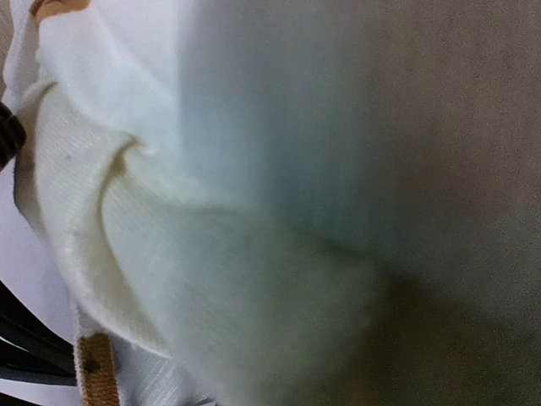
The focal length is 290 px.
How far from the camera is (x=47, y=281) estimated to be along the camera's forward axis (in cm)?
15.2

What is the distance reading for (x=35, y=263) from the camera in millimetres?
163

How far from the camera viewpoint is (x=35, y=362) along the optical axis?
9.4 centimetres
